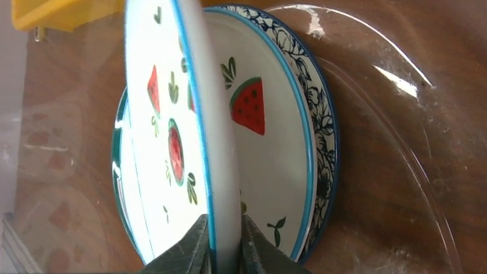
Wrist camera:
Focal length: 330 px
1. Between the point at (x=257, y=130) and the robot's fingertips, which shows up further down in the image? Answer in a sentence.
In the image, the robot's fingertips appear further down.
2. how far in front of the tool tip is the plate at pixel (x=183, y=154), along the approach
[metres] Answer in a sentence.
To be level with the plate at pixel (x=183, y=154), the gripper must still advance 0.050m.
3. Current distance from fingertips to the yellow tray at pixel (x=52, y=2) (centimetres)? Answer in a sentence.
The distance from the fingertips to the yellow tray at pixel (x=52, y=2) is 31.8cm.
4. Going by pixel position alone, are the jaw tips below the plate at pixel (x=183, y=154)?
Yes.
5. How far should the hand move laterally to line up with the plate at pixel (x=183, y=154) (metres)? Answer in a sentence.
Centering the tool tip on the plate at pixel (x=183, y=154) calls for a sideways translation of 0.024m left.
